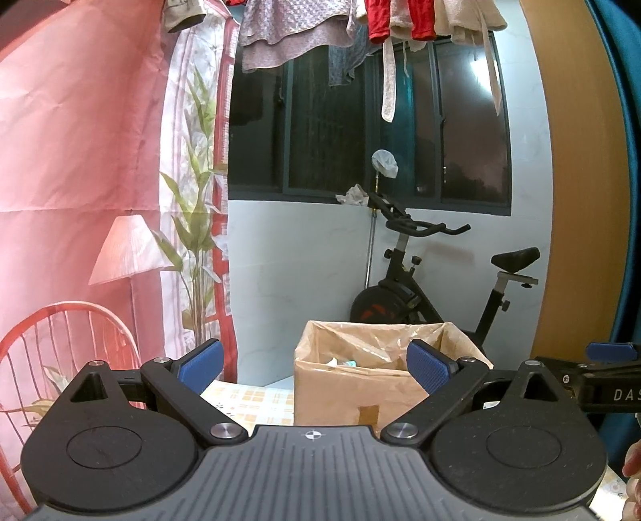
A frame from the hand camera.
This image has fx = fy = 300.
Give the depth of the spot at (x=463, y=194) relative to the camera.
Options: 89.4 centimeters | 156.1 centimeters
156.1 centimeters
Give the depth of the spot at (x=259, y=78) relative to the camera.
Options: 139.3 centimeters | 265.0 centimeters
139.3 centimeters
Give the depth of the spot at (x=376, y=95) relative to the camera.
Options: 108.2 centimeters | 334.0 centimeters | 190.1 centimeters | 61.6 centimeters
190.1 centimeters
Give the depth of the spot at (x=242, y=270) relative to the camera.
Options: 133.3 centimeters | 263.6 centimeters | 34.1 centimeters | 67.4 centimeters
133.3 centimeters
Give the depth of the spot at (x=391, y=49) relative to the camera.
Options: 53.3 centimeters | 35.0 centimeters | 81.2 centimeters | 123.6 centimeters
81.2 centimeters
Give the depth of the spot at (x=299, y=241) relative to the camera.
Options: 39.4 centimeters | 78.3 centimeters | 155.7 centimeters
155.7 centimeters
